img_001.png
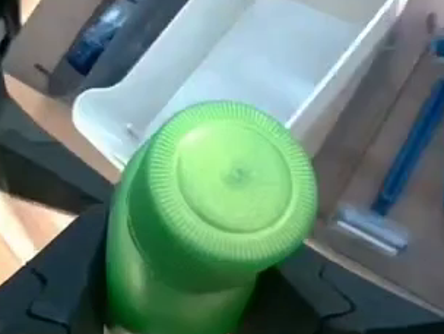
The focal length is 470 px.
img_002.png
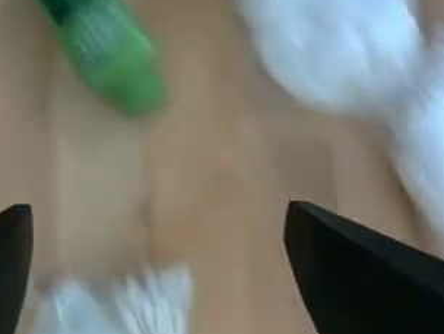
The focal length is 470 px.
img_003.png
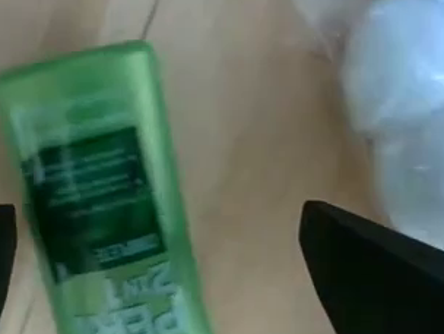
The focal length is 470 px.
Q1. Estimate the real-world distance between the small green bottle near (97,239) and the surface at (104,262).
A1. 5 millimeters

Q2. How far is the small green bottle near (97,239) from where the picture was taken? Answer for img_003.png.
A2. 96 millimeters

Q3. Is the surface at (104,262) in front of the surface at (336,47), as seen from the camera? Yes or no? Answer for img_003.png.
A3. yes

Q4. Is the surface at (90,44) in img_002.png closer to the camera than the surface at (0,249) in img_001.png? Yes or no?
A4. yes

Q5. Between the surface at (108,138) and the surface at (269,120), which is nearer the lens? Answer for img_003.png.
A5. the surface at (108,138)

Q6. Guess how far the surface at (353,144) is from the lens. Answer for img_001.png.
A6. 336 millimeters

